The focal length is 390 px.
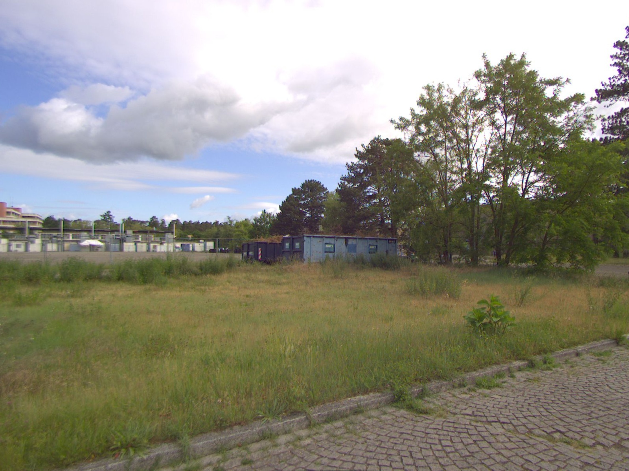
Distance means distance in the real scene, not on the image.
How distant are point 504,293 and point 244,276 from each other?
932cm

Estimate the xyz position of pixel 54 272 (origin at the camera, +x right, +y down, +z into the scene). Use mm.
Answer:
(-8902, 1243, 13809)

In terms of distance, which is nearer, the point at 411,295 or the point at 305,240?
the point at 411,295

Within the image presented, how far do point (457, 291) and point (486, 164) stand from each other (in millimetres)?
7828

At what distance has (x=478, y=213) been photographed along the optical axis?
20.8m

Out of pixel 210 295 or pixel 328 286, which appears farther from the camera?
pixel 328 286

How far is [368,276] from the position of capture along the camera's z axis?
608 inches

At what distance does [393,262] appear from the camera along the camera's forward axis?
64.1 feet

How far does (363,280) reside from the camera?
14.3m

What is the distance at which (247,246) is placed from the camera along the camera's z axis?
1070 inches

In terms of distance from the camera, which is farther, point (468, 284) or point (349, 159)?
point (349, 159)

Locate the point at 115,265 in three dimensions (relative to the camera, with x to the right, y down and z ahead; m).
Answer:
(-7.07, 1.06, 14.26)

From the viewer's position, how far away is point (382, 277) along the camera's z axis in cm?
1525

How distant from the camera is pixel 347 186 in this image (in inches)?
2258

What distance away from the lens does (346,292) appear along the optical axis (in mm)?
11536

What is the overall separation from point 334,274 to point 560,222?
29.0 ft

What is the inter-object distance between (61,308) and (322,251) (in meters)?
13.9

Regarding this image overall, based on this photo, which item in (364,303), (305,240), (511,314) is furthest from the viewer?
(305,240)

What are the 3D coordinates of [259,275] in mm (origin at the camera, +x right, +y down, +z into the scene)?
(-2135, 1504, 15295)

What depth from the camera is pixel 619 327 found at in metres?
6.73

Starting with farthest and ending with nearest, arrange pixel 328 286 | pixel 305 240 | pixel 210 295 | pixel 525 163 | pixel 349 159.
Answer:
1. pixel 349 159
2. pixel 305 240
3. pixel 525 163
4. pixel 328 286
5. pixel 210 295

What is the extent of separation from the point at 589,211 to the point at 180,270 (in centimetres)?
1891

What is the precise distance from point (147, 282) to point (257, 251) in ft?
45.0
